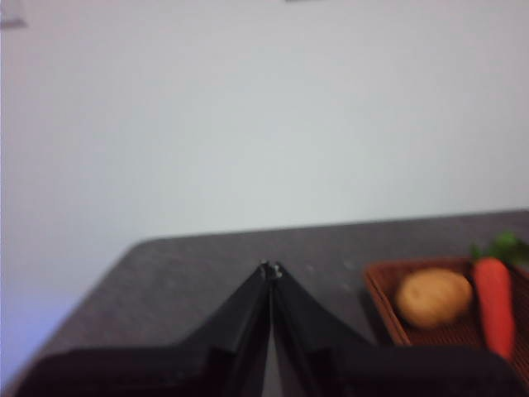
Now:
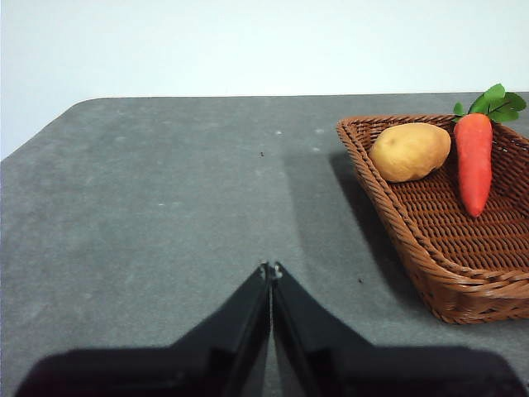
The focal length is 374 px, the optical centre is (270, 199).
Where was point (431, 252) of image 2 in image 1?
out of view
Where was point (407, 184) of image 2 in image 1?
[435, 331]
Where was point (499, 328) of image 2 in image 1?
out of view
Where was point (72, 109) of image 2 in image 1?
[128, 252]
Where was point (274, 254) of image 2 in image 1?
out of view
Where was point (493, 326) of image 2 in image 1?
out of view
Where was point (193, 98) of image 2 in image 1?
[232, 233]
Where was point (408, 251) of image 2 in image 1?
out of view
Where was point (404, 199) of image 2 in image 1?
hidden
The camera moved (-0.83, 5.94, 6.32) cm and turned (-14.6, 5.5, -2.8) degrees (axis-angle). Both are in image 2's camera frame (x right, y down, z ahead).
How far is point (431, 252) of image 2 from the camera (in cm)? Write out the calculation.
In image 1: out of view, so can't triangulate
Depth by eye ≈ 24.7 cm
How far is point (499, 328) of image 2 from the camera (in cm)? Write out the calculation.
In image 1: out of view, so can't triangulate
Depth by eye ≈ 26.4 cm
